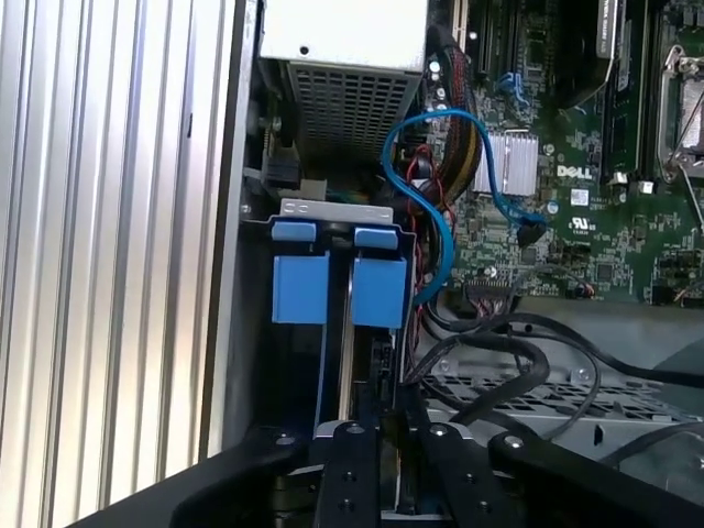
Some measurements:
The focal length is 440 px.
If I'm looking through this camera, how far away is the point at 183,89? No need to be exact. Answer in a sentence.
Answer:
The camera sees the point at 183,89 at a depth of 32 cm.
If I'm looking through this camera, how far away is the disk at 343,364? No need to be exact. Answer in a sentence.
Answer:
The camera sees the disk at 343,364 at a depth of 18 cm.
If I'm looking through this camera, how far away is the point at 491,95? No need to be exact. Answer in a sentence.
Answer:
The camera sees the point at 491,95 at a depth of 31 cm.
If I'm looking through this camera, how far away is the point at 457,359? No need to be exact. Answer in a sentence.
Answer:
The camera sees the point at 457,359 at a depth of 33 cm.
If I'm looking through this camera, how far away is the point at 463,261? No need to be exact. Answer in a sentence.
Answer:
The camera sees the point at 463,261 at a depth of 31 cm.
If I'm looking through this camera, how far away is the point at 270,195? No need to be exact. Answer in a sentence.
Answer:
The camera sees the point at 270,195 at a depth of 19 cm.
